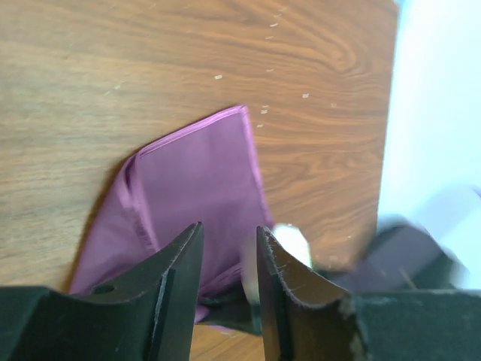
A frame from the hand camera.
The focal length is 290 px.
Input: How far forward along the gripper's axis does the soft plum-purple cloth napkin @ column 198, row 174 sit relative to the gripper's fingertips?
Output: 5.3 in
Input: What left-right shift would put the TCP in line with the soft plum-purple cloth napkin @ column 198, row 174?
Output: Left: 1.6 in
